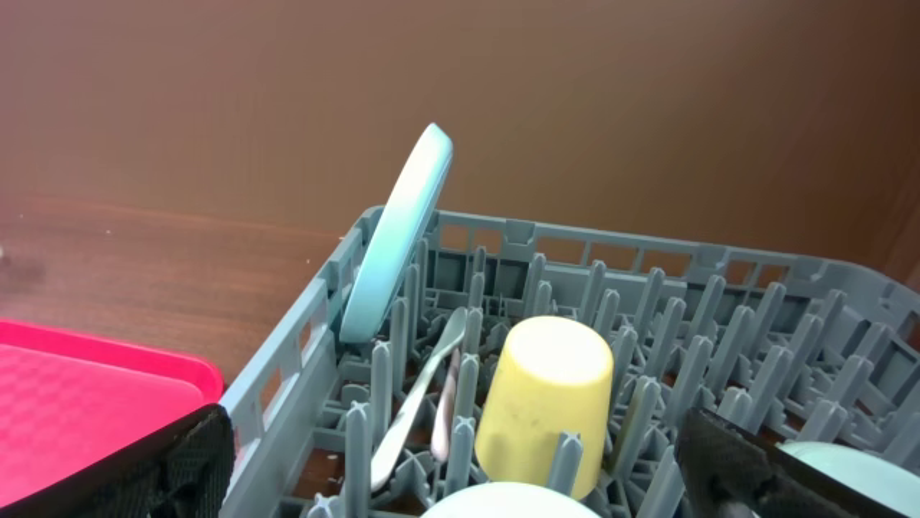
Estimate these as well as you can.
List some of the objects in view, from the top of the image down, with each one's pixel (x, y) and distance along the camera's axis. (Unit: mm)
light blue plate: [410, 206], 283 mm
gray plastic dish rack: [782, 346], 443 mm
yellow cup: [554, 376], 226 mm
pink plastic tray: [69, 402], 324 mm
white spoon: [385, 456], 269 mm
white bowl: [883, 481], 212 mm

